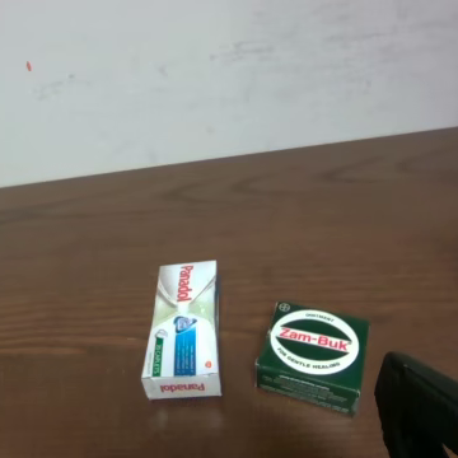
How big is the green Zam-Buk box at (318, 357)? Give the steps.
Physical size ≈ 6.1 cm
Edges: (264, 344), (363, 368)
Size in the image = √((363 - 264)² + (368 - 344)²) = 102 px
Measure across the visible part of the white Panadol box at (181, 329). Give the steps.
Physical size ≈ 4.7 cm
Edges: (151, 331), (217, 328)
Size in the image = √((217 - 151)² + (331 - 328)²) = 66 px
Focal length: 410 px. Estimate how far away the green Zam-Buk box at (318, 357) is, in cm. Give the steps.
Distance from the camera = focal length · physical size / size in the image = 410 · 6.1 / 102 = 24.5 cm
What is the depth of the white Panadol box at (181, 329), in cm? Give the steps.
Distance from the camera = focal length · physical size / size in the image = 410 · 4.7 / 66 = 29.2 cm
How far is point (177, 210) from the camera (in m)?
0.497
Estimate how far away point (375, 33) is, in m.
0.519
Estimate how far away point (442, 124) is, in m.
0.577
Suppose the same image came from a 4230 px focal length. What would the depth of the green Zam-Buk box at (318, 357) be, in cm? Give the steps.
Distance from the camera = focal length · physical size / size in the image = 4230 · 6.1 / 102 = 253.0 cm
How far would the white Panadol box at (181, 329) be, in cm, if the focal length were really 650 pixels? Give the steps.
Distance from the camera = focal length · physical size / size in the image = 650 · 4.7 / 66 = 46.3 cm
